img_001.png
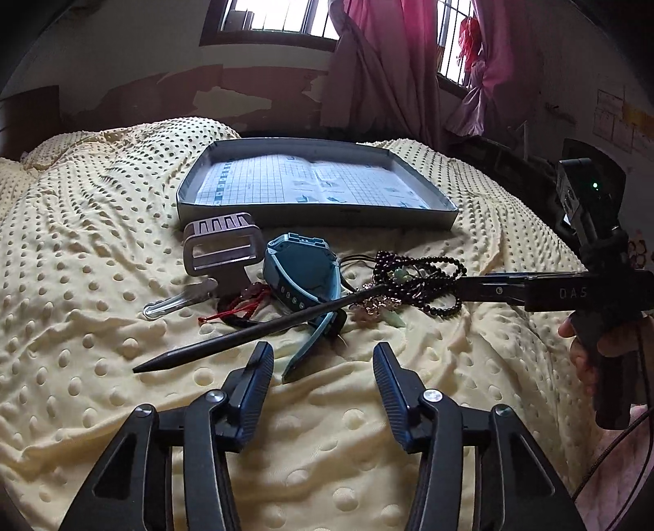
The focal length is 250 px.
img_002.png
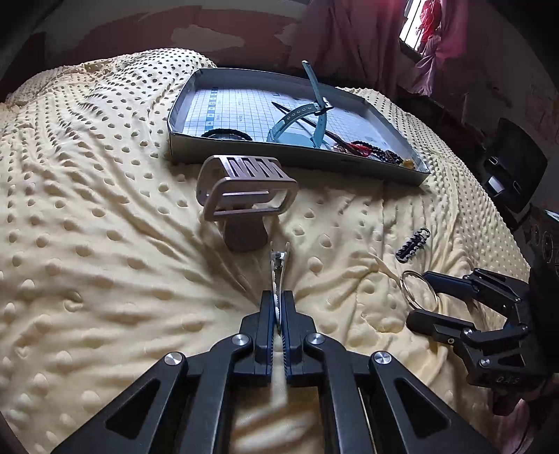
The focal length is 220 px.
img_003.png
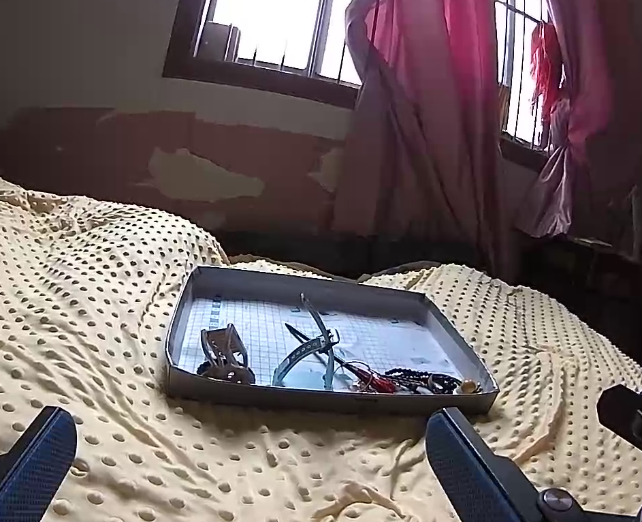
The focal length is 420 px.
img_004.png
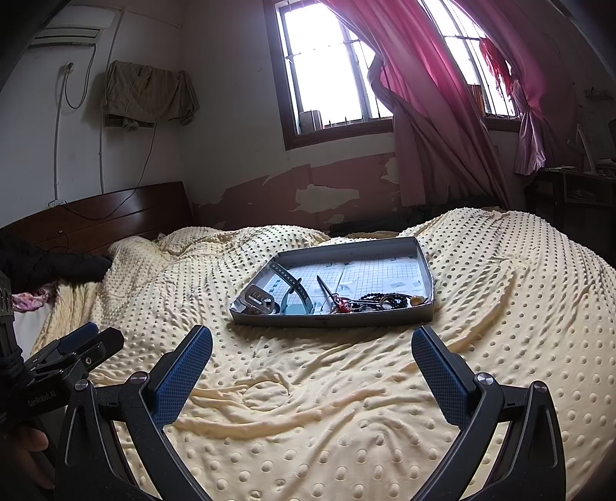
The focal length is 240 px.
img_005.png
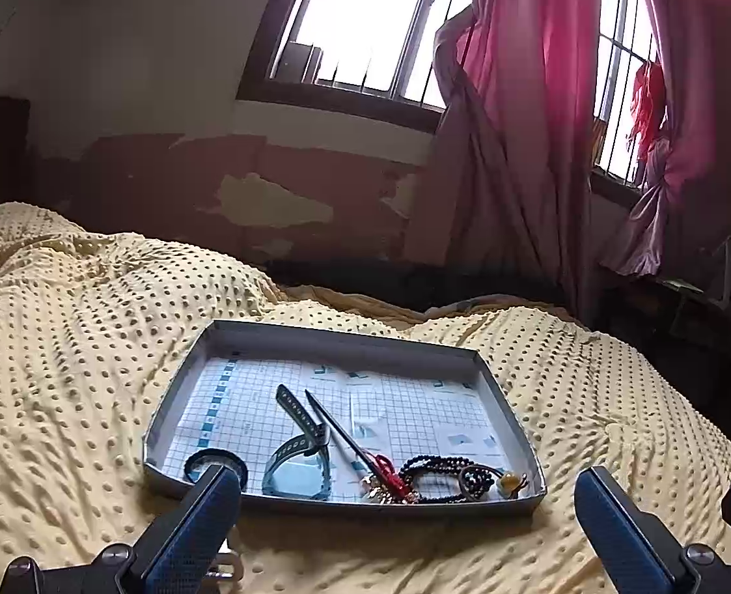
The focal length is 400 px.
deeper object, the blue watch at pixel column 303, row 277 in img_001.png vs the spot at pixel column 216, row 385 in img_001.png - The blue watch at pixel column 303, row 277 in img_001.png.
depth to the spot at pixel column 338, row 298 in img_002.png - 119 millimeters.
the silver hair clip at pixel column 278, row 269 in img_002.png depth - 128 millimeters.
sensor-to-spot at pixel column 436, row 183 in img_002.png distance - 283 millimeters.
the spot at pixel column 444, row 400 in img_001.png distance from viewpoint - 72 millimeters.
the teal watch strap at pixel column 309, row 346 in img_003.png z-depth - 381 millimeters.
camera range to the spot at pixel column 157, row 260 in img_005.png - 596 millimeters.
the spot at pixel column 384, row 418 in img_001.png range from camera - 105 millimeters.
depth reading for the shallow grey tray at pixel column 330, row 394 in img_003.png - 361 millimeters.
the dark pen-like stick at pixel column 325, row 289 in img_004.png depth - 438 millimeters.
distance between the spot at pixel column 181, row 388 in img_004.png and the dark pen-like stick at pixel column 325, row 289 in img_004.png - 373 millimeters.
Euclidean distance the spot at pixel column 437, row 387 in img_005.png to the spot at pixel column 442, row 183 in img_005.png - 858 millimeters.
